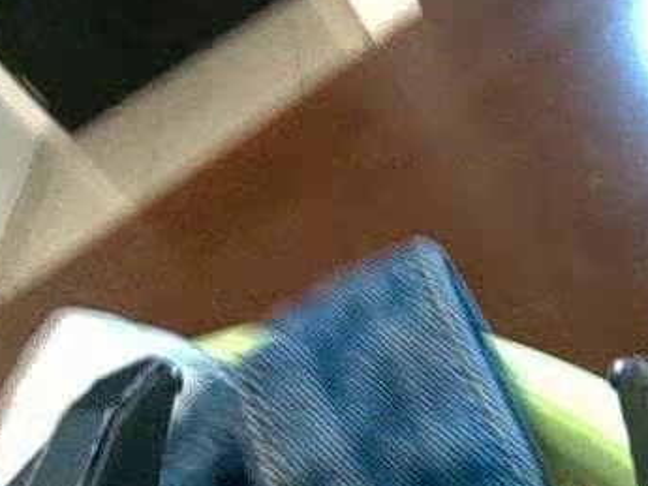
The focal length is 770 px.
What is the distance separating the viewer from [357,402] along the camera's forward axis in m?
0.146

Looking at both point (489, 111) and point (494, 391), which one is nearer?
point (494, 391)

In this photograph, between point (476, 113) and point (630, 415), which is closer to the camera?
point (630, 415)

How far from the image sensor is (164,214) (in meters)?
0.522

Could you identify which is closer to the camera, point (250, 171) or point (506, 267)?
point (506, 267)

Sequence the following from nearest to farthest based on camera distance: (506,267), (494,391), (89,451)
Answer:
(89,451) → (494,391) → (506,267)

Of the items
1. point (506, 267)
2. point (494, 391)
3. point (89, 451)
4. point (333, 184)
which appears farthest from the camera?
point (333, 184)

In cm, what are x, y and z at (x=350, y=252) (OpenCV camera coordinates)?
(1.2, 0.5, 37.6)

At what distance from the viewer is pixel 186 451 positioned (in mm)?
149

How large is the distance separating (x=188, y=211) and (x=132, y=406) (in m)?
0.421

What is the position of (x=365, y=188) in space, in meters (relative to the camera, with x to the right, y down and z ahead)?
(0.021, -0.029, 0.410)

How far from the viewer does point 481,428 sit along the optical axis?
0.131 meters

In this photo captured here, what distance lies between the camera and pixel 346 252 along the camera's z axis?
37.7cm

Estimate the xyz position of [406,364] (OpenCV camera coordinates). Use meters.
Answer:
(0.015, 0.023, 0.145)

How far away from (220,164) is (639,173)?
0.297 meters

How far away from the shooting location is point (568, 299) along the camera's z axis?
0.916 ft

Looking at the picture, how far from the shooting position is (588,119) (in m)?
0.347

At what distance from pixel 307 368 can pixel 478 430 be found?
0.038 m

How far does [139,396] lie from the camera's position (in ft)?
0.314

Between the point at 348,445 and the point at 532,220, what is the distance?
20.2 cm

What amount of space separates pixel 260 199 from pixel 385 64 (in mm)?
126

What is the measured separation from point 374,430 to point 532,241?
19.0cm

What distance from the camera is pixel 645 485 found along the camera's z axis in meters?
0.100
